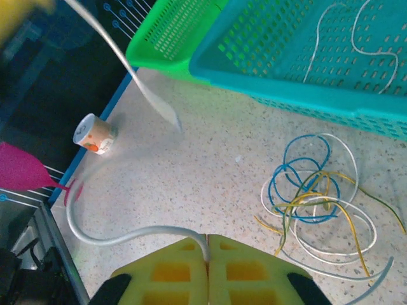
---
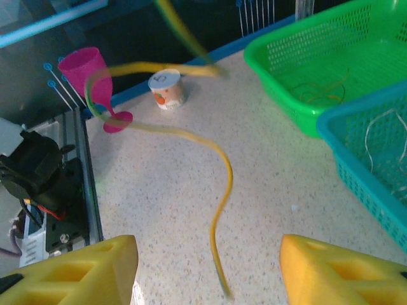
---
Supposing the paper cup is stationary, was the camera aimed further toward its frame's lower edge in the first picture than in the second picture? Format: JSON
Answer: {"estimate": "no"}
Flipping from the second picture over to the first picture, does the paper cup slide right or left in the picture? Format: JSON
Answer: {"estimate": "left"}
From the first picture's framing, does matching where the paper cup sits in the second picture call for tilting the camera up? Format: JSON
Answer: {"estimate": "no"}
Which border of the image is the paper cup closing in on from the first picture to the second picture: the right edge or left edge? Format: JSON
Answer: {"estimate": "right edge"}
